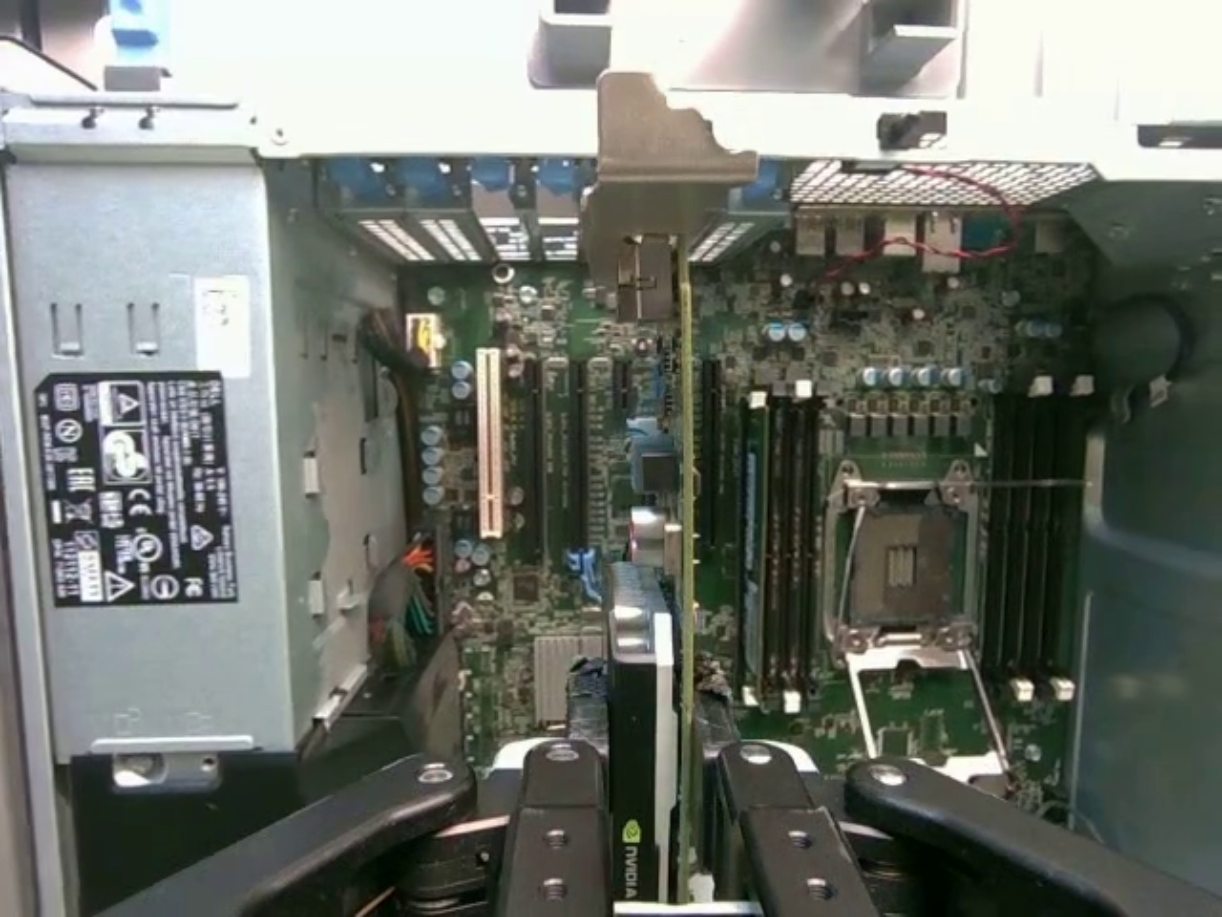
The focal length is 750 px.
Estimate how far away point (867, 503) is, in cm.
36.0
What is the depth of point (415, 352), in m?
0.304
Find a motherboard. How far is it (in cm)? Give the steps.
Pixel: (892, 405)
Endpoints: (426, 512), (1079, 512)
Apparent size = 1079 - 426 = 653 px
Real size ≈ 31.8 cm
Distance = focal length · real size / apparent size = 750 · 31.8 / 653 = 36.5 cm
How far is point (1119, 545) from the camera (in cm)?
34.7
